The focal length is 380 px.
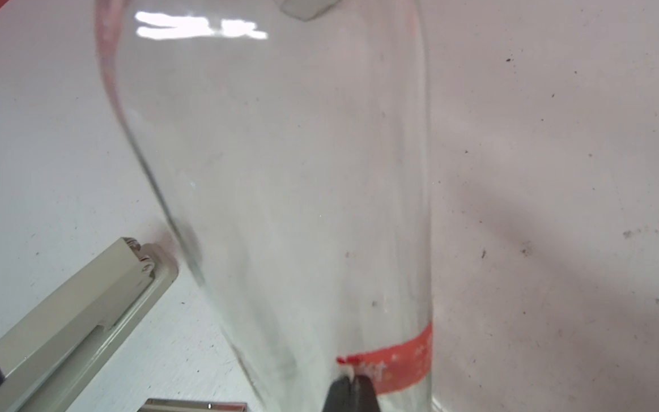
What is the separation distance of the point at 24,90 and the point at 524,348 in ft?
1.502

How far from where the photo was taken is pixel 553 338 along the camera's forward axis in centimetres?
19.5

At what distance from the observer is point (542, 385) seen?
0.190 m

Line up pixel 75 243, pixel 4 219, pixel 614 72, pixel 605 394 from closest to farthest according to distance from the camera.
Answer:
pixel 605 394
pixel 614 72
pixel 75 243
pixel 4 219

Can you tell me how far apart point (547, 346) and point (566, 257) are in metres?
0.047

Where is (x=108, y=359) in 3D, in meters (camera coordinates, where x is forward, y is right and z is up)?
(0.255, -0.137, -0.089)

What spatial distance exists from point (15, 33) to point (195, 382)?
402 mm

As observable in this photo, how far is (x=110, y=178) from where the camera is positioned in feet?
1.012

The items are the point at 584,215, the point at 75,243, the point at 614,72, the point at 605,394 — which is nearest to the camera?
the point at 605,394

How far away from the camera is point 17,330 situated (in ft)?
0.736

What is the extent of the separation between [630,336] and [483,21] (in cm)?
21.1

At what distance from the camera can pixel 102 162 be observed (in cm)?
31.6

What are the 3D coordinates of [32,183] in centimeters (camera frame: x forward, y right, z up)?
(32.8, -24.1, 1.8)

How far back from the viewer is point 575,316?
0.195 m

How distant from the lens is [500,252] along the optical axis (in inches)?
8.48

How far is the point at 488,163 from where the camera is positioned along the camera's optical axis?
0.235 meters

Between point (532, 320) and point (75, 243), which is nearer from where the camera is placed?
point (532, 320)

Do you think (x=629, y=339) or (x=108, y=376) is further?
(x=108, y=376)

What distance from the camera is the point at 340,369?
218mm

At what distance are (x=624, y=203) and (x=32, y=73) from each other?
498 millimetres

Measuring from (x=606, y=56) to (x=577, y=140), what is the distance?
0.064 metres

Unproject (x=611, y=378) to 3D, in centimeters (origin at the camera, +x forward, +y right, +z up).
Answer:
(18.3, 13.9, -7.9)
